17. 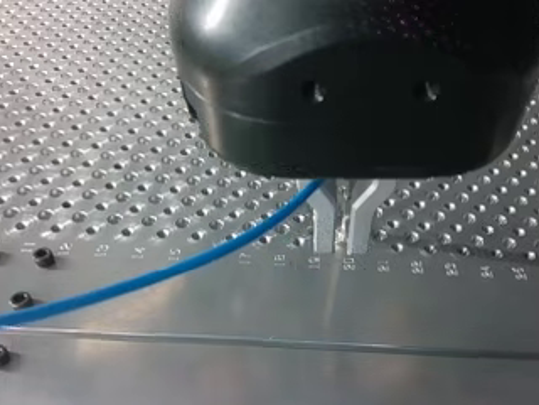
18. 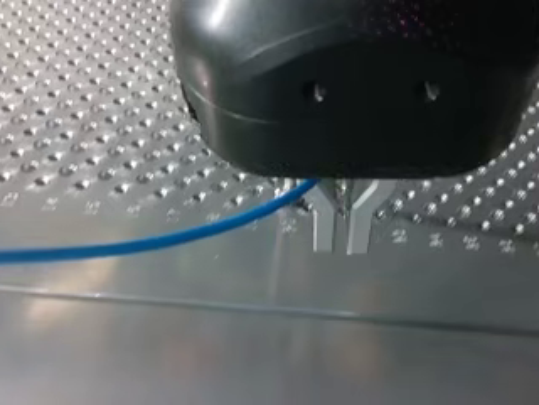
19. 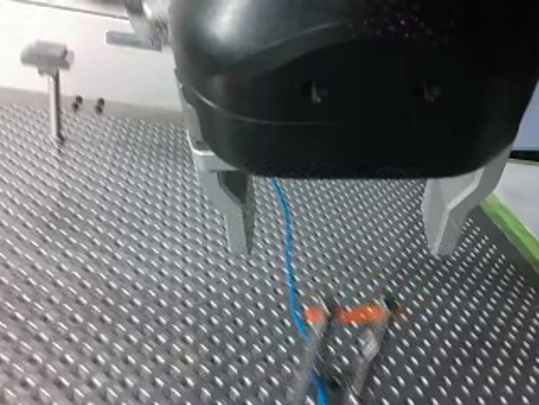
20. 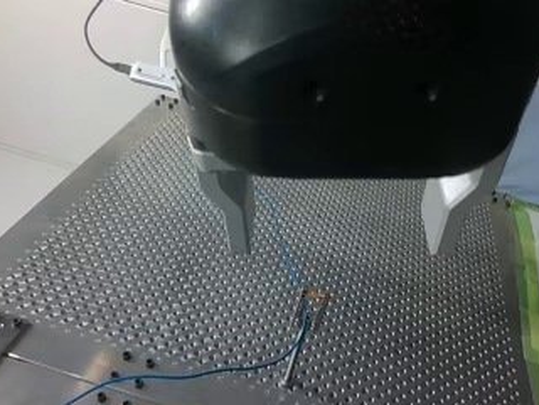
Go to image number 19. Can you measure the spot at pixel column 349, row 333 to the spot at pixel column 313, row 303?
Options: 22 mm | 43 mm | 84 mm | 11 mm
43 mm

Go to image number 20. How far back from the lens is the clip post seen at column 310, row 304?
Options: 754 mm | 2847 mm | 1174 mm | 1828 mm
754 mm

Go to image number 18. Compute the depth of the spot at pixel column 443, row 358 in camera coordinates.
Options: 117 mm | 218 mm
218 mm

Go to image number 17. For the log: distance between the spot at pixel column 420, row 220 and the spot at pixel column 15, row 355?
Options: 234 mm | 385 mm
234 mm

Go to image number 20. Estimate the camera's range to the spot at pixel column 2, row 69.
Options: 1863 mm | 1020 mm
1863 mm

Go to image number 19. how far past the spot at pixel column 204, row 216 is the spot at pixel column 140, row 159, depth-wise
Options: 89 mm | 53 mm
89 mm

